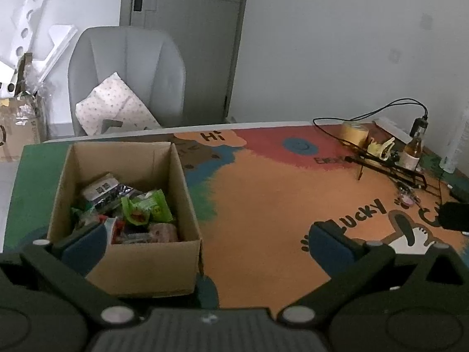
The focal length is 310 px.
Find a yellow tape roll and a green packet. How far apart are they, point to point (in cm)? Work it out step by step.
Yellow tape roll: at (356, 134), depth ≈ 77.1 cm
Green packet: at (150, 207), depth ≈ 38.7 cm
Difference in the image plane ≈ 48.8 cm
Depth difference = 77.1 - 38.7 = 38.4 cm
Distance = √(difference in the image plane² + depth difference²) = √(48.8² + 38.4²) = 62.1 cm
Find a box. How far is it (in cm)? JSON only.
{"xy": [12, 123], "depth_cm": 156.9}
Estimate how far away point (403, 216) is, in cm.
53.2
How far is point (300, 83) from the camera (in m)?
1.600
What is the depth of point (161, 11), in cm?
189.7
